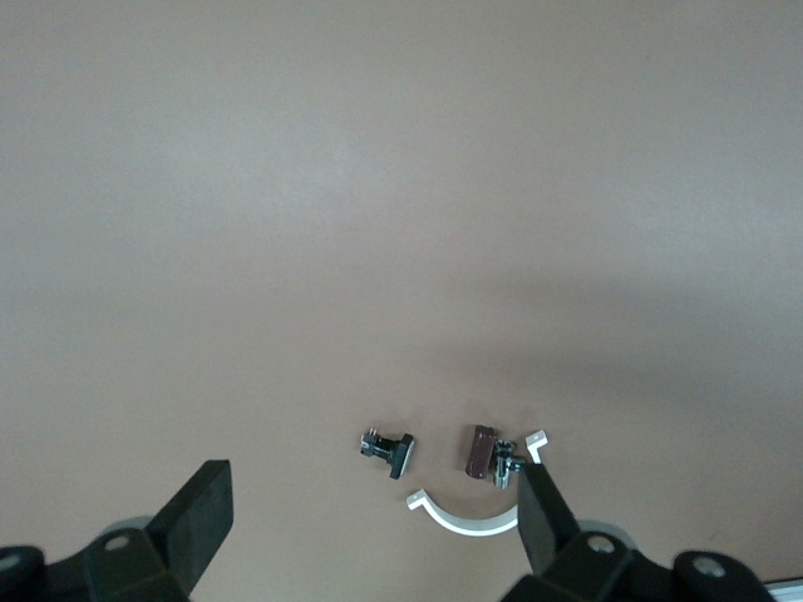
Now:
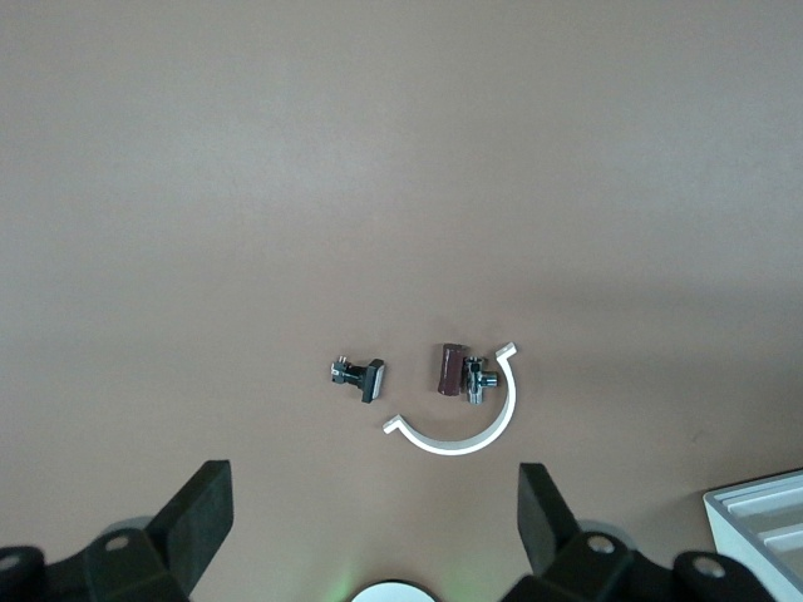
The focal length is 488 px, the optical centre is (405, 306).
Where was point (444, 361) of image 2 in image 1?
[475, 444]
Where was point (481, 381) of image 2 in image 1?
[509, 466]
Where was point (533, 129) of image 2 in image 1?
[585, 228]
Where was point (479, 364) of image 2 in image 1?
[509, 450]
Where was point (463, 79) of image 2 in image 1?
[521, 173]
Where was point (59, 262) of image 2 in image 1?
[95, 309]
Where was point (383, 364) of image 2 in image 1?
[413, 440]
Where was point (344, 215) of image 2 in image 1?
[389, 291]
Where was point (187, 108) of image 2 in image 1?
[243, 172]
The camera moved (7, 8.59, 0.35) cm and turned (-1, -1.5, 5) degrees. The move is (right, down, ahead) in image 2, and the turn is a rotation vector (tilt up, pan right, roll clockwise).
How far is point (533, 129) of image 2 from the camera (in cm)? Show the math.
Match in image 1: (585, 228)
Lens distortion: small
With the camera's turn undone = (585, 228) rotated by (1, 1.5, -5) degrees = (592, 202)
Shift in y = 202 − 129 = 73 px
Pixels from centre = 202 − 306 = -104 px
Depth = (focal length × move down − pixels from centre × move ahead) / shift = (488 × 8.59 − (-104) × 0.35) / 73 = (4191.92 − (-36.4)) / 73 = 4228.32 / 73 = 57.9 cm
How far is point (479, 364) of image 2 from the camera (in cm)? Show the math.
Match in image 1: (509, 450)
Lens distortion: small
With the camera's turn undone = (509, 450) rotated by (1, 1.5, -5) degrees = (534, 432)
Shift in y = 432 − 364 = 68 px
Pixels from centre = 432 − 306 = 126 px
Depth = (focal length × move down − pixels from centre × move ahead) / shift = (488 × 8.59 − 126 × 0.35) / 68 = (4191.92 − 44.1) / 68 = 4147.82 / 68 = 61.0 cm
